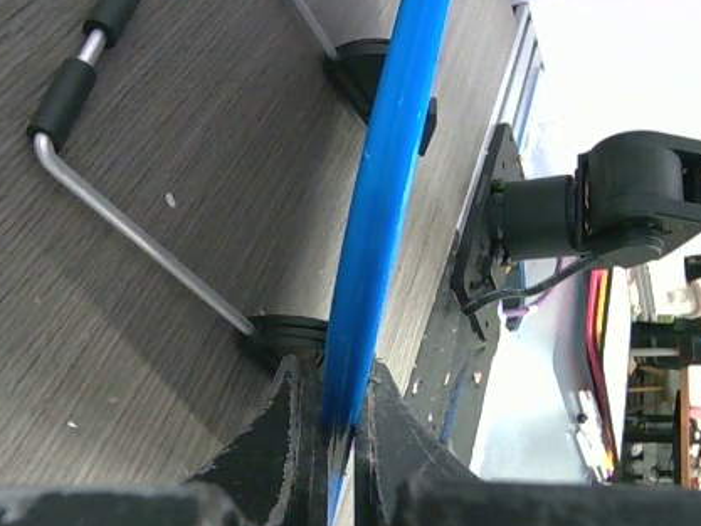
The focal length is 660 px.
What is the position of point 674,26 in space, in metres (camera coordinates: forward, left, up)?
(0.696, -0.339, 0.248)

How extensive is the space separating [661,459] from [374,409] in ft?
10.036

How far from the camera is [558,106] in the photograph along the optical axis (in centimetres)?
81.6

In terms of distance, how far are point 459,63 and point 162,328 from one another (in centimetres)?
36.7

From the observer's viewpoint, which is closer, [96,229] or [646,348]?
[96,229]

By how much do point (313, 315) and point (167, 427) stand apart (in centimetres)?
9.8

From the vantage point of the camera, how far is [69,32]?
0.658ft

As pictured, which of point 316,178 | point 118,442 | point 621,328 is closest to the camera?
point 118,442

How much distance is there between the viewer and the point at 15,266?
178 mm

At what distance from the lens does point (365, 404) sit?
0.361 ft

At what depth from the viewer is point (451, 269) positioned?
454mm

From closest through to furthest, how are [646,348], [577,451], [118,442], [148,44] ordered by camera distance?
[118,442], [148,44], [577,451], [646,348]

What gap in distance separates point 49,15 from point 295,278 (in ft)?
0.462

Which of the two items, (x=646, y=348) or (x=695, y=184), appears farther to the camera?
(x=646, y=348)

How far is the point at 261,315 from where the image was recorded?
0.877 ft

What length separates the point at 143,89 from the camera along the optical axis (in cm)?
22.4

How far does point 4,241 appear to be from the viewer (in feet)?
0.576

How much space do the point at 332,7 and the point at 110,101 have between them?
0.167 metres

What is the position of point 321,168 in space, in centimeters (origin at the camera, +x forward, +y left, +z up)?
(32.0, 1.4, 4.5)

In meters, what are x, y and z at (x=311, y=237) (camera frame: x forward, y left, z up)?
(0.307, 0.018, 0.011)

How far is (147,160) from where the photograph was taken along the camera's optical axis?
222 mm

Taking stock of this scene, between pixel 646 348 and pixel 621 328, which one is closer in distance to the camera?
pixel 621 328

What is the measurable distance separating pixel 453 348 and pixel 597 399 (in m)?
0.461
